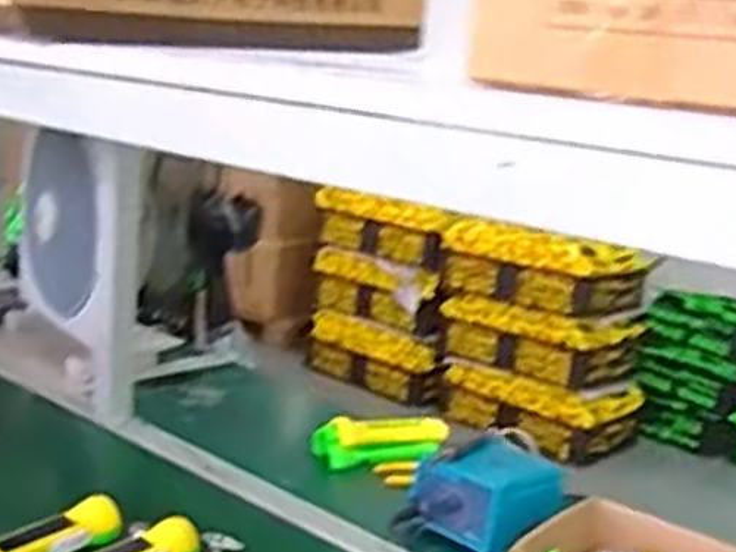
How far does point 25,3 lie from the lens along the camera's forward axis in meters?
0.736

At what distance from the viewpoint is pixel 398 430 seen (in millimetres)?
1427

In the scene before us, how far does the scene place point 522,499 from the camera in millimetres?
1167

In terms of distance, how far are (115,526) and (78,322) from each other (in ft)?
1.860

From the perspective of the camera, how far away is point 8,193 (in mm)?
2019

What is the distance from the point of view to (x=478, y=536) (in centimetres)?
116.8

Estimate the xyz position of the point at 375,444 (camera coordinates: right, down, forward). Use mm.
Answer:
(9, 217, 1378)

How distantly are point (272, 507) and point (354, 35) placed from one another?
0.556 meters

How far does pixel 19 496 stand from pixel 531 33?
1.021 metres

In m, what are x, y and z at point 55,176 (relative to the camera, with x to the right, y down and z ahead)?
(-0.462, -0.147, 1.572)

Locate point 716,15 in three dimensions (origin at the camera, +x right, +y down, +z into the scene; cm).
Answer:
(15.6, -11.6, 51.8)

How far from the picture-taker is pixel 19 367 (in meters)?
1.619

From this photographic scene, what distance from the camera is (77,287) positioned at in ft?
5.357

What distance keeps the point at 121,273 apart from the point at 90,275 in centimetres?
13.5

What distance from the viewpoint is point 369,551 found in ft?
3.763

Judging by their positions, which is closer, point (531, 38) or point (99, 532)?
point (531, 38)

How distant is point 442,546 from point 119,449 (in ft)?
1.562

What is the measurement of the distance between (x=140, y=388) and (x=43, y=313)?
1.121ft

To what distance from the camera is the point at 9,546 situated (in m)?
1.035
